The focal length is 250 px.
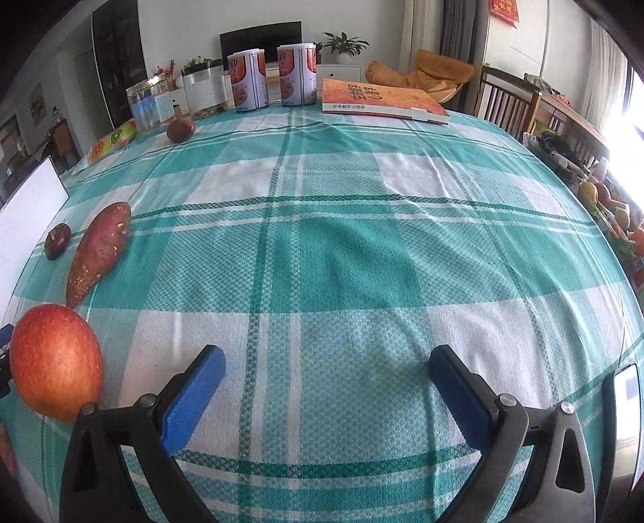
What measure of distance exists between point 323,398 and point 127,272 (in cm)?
16.2

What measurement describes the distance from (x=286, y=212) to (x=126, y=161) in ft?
1.167

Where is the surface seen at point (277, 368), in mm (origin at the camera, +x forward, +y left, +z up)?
(107, 22, -42)

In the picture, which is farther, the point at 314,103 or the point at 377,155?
the point at 314,103

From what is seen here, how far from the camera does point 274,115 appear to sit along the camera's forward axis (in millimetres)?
321

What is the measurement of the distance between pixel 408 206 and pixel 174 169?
25.2cm

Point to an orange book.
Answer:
[382,100]

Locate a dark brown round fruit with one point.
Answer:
(57, 240)

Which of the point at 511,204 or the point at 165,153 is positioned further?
the point at 165,153

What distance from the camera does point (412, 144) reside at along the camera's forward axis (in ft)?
0.806

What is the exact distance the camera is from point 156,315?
0.121m

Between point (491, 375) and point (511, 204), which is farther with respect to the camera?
point (511, 204)

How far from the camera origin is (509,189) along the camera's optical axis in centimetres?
20.3

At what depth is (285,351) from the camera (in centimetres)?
11.2

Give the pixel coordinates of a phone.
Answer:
[626, 400]

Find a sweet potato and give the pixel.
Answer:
[98,251]

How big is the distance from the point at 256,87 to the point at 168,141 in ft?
0.566

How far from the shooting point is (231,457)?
0.081 meters

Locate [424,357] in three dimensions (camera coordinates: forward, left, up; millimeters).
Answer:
(109, -48, -39)

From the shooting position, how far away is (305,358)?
110 mm

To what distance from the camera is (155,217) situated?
0.175 m
